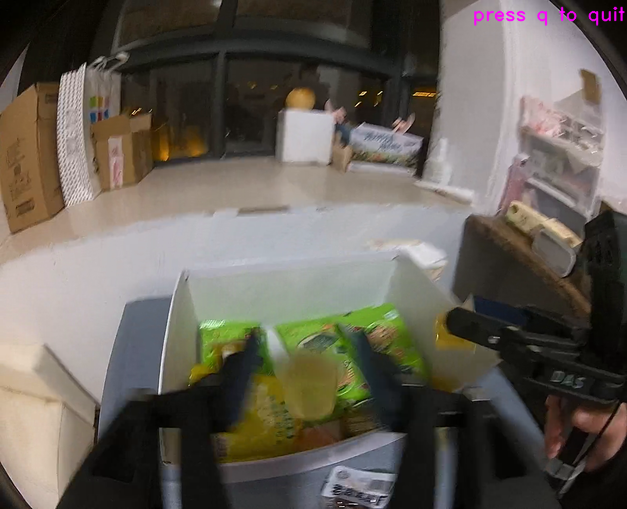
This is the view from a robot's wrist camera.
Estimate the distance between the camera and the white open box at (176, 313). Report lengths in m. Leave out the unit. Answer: 0.200
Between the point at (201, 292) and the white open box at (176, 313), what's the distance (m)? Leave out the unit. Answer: 0.066
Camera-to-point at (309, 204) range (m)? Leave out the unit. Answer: 0.414
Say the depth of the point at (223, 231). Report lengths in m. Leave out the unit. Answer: 0.374
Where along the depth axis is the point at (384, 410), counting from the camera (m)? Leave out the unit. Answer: 0.074
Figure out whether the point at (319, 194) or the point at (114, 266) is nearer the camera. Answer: point at (114, 266)
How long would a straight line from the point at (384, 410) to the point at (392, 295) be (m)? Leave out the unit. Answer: 0.285
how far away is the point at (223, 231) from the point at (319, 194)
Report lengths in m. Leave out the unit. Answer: 0.207
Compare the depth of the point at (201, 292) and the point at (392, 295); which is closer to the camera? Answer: point at (201, 292)
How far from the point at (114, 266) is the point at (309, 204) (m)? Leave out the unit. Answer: 0.369
